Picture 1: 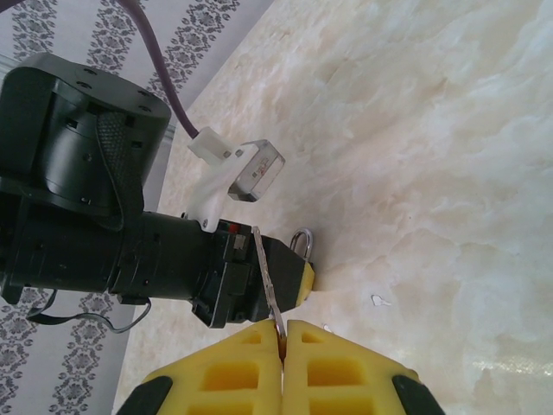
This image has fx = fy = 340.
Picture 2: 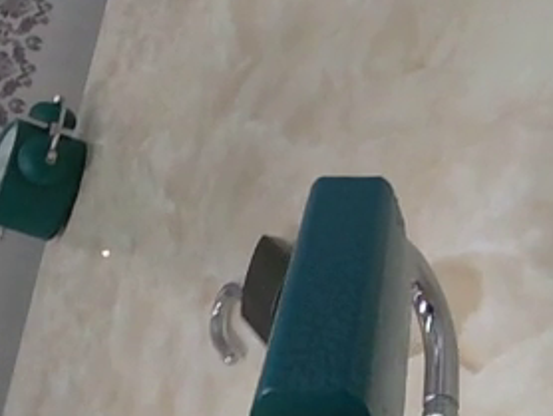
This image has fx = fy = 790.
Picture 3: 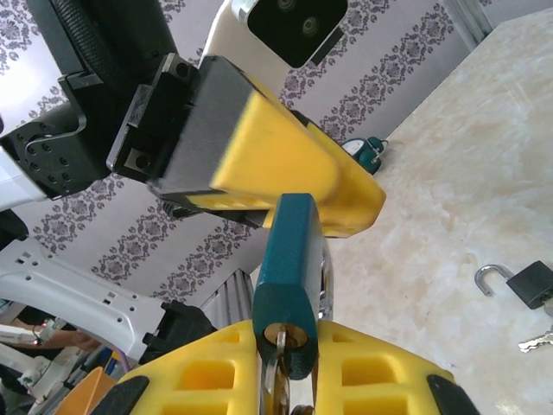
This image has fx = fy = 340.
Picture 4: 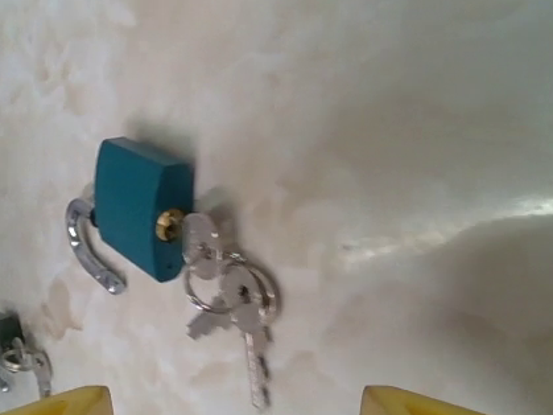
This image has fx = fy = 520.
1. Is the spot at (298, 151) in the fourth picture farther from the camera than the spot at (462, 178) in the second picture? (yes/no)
no
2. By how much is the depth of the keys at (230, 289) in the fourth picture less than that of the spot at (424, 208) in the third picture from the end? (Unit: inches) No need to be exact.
3 in
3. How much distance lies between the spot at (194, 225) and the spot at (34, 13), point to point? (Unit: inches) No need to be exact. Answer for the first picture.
28 in
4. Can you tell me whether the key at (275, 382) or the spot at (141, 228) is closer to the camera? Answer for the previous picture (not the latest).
the key at (275, 382)
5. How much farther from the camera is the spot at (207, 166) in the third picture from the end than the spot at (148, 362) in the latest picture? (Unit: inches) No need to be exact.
7 in
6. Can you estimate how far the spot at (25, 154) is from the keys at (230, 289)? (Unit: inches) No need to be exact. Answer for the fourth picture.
6 in
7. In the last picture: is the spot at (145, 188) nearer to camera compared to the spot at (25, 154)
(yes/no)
yes
